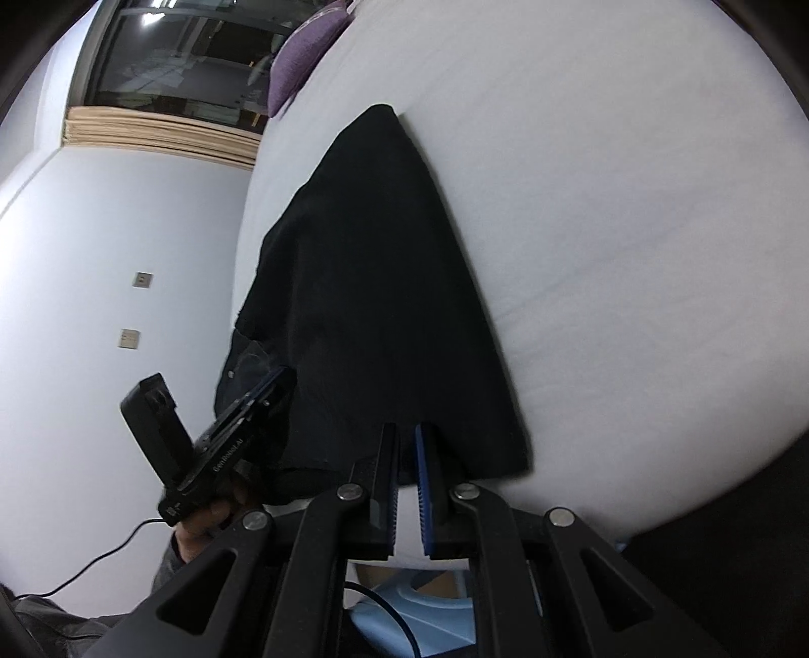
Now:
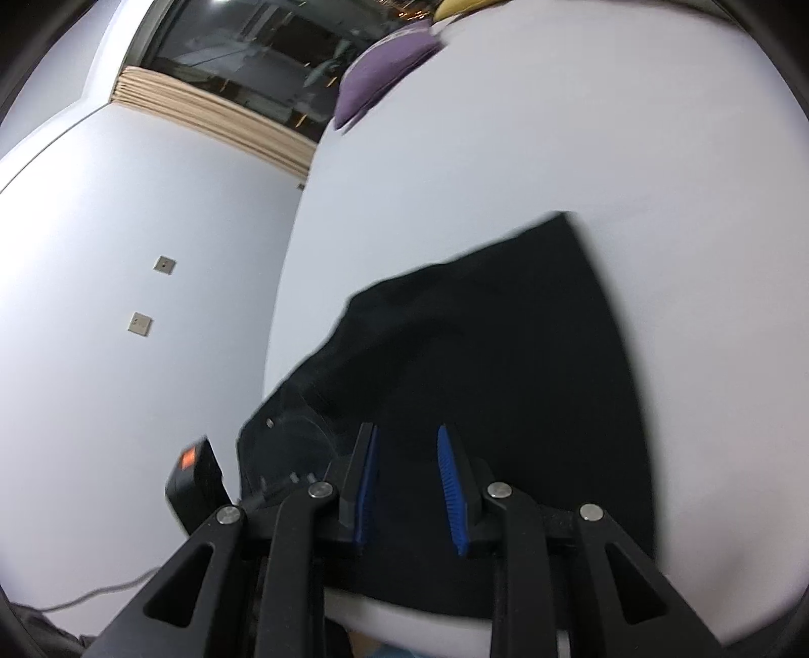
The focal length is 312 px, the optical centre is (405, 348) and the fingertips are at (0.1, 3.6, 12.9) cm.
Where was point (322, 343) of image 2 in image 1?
[251, 281]
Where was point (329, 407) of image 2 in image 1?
[258, 332]
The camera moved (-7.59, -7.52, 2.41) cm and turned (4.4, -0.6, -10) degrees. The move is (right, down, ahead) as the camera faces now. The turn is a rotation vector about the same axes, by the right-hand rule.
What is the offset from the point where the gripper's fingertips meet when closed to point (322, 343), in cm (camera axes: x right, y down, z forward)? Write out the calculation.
In image 1: (251, 281)
Lens distortion: too large to triangulate
Depth by eye ≈ 30.2 cm
Right of the camera ≈ -8.2 cm
Down from the camera ≈ -0.5 cm
Offset = (right, down, depth) - fingertips = (-8.2, -0.5, 30.2) - (0.1, 3.6, 12.9) = (-8.3, -4.1, 17.3) cm
Between the fingers? no
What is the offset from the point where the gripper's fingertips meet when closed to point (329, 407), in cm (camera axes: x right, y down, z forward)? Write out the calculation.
In image 1: (258, 332)
Lens distortion: too large to triangulate
Depth by eye ≈ 25.4 cm
Right of the camera ≈ -6.4 cm
Down from the camera ≈ 4.9 cm
Offset = (right, down, depth) - fingertips = (-6.4, 4.9, 25.4) - (0.1, 3.6, 12.9) = (-6.5, 1.3, 12.5) cm
Between the fingers? no
